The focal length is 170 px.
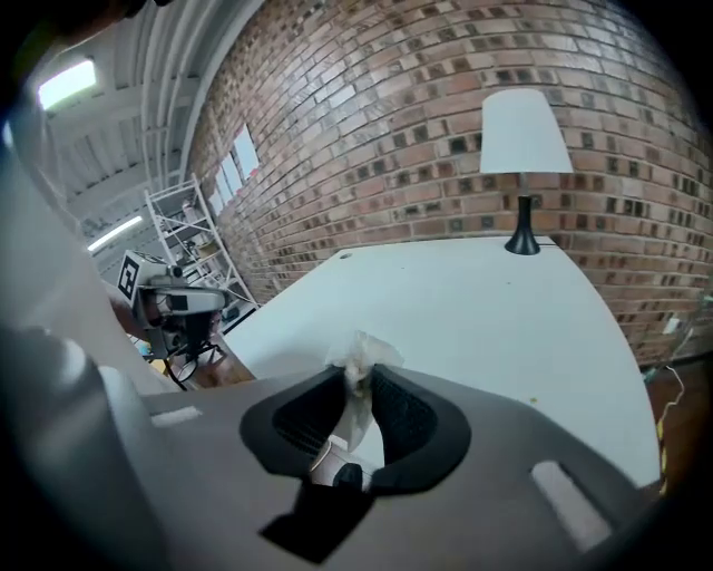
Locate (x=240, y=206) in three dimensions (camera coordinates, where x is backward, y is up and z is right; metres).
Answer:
(-1.134, 0.626, -0.949)

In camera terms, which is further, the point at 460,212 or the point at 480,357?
the point at 460,212

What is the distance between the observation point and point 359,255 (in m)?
0.64

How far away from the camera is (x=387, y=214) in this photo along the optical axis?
60.6 centimetres

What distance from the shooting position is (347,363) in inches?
4.02

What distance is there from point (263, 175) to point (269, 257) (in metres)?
0.63

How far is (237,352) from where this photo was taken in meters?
0.32

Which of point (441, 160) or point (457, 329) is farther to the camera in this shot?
point (441, 160)

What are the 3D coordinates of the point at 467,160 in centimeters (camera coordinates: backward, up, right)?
(-37.3, 36.2, 32.2)

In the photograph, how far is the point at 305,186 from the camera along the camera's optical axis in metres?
0.72

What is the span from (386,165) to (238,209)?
128.3cm

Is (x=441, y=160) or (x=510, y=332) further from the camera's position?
(x=441, y=160)

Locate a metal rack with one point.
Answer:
[186,241]

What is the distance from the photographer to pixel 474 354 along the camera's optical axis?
0.592ft

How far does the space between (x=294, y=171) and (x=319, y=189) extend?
0.585ft

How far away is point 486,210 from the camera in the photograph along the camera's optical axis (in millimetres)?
420

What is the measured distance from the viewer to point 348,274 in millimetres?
513

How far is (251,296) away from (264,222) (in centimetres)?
142.4
